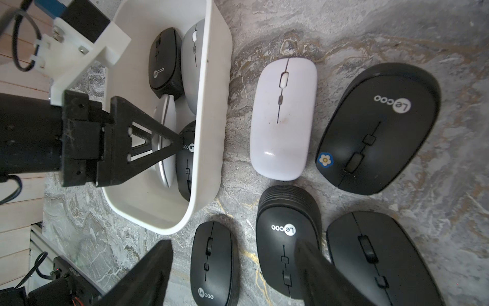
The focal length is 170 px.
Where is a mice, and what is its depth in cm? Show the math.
Location: (284, 103)
Opposite edges: (252, 114), (312, 122)
Apparent size = √((312 − 252)² + (122 − 114)²) = 61 px
Actual size ≈ 5.7 cm
Distance from the camera = focal length × actual size / apparent size = 170 × 5.7 / 61 = 15.9 cm
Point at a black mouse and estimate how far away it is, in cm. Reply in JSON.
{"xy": [381, 123], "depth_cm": 12.1}
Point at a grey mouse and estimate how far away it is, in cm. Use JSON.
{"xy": [194, 36], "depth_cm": 20.8}
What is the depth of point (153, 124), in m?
0.17
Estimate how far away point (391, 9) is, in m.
0.14
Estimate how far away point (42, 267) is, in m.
0.43
